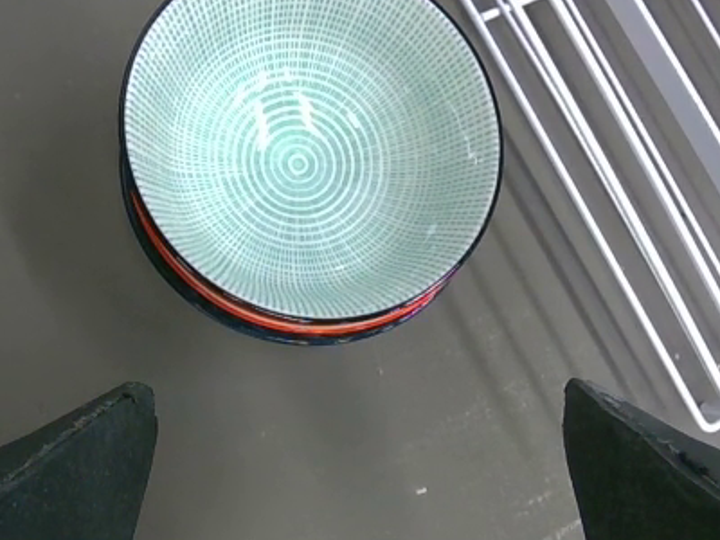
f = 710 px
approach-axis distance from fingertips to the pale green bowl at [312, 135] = 11.3 centimetres
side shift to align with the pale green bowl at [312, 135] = 1.5 centimetres to the left
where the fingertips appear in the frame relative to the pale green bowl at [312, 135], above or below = below
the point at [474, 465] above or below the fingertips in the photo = below
